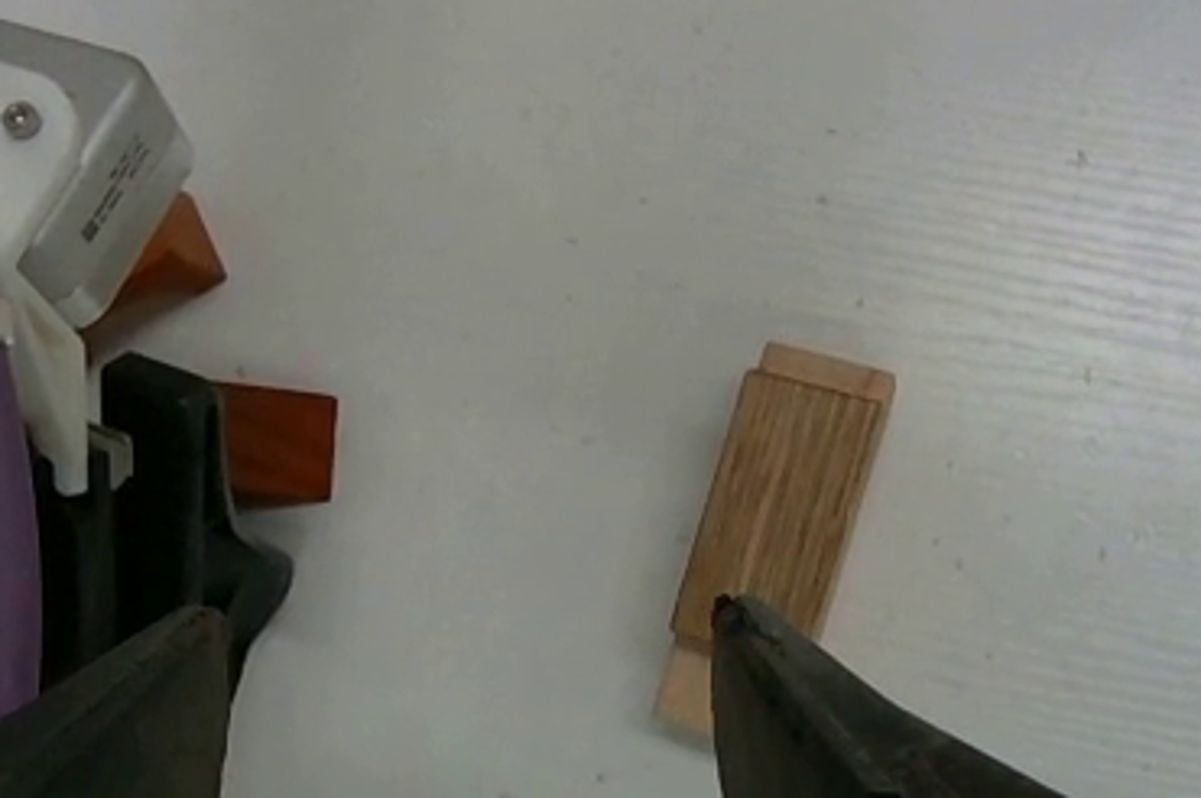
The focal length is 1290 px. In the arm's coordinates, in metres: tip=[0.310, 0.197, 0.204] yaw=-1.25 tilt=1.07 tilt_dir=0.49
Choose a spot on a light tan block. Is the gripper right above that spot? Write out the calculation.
Light tan block: pixel (783, 510)
Where the gripper would land: (691, 651)
Error right in the image ~ 0.024 m
Error up in the image ~ 0.029 m
Image right, in the arm's axes = (cos(yaw), sin(yaw)) = (cos(-1.25), sin(-1.25)) = (0.315, -0.949)
Image up, in the arm's axes = (-sin(yaw), cos(yaw)) = (0.949, 0.315)
Move = error right * image right + error up * image up = 0.024 * (0.315, -0.949) + 0.029 * (0.949, 0.315) = (0.035, -0.014) m
Goal = tip + move = (0.310, 0.197) + (0.035, -0.014) = (0.345, 0.183) m
Length of the move = sqrt(0.035**2 + (-0.014)**2) = 0.038 m
Lined up (within 0.02 m)? 0.038 >= 0.02, so no
